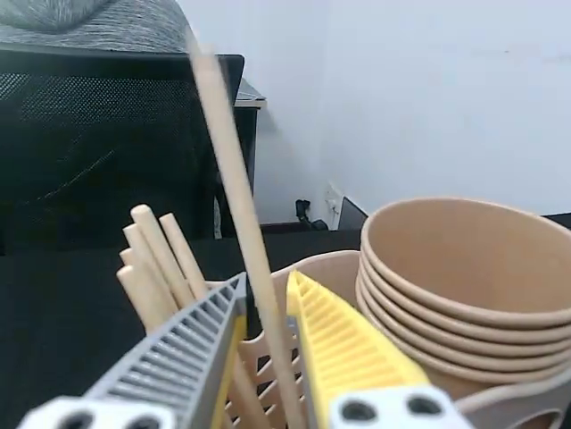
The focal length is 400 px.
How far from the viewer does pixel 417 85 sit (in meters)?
1.075

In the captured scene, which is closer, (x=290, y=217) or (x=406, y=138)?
(x=406, y=138)

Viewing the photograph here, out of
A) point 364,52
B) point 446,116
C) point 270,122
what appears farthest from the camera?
point 270,122

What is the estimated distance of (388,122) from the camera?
1215 mm

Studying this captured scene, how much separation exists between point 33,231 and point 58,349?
257 millimetres

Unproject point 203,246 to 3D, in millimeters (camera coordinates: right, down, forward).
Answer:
(-85, 43, 476)

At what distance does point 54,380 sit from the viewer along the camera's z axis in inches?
11.58

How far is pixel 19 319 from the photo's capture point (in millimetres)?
347

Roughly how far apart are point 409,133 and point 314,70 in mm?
632

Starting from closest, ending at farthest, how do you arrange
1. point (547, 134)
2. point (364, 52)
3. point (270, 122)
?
point (547, 134) < point (364, 52) < point (270, 122)

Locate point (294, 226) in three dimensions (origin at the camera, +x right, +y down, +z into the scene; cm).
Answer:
(8.9, 7.8, 187.2)

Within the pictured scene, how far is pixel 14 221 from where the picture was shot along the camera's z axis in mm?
508

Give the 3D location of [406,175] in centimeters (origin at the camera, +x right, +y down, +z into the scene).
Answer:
(37.0, -9.6, 114.8)

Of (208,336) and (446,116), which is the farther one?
(446,116)

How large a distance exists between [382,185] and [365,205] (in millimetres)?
123

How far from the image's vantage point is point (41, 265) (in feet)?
1.375

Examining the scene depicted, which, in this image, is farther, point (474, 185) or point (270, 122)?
point (270, 122)

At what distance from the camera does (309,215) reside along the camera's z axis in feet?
6.078

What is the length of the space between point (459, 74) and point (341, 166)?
628 mm

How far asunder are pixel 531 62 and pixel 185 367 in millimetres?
893

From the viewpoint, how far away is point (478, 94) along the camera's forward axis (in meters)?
0.886

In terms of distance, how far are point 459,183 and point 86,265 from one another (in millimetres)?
832

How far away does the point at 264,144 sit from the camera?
175.3 cm
